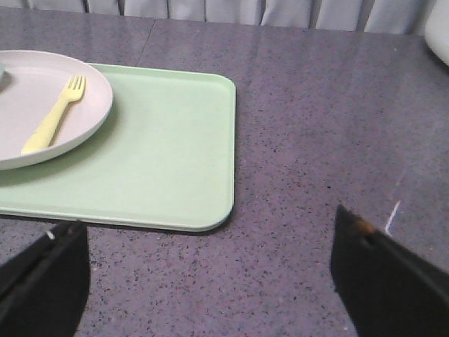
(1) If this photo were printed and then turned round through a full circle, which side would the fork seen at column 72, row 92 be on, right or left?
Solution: Left
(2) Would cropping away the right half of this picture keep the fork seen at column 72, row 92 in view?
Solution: Yes
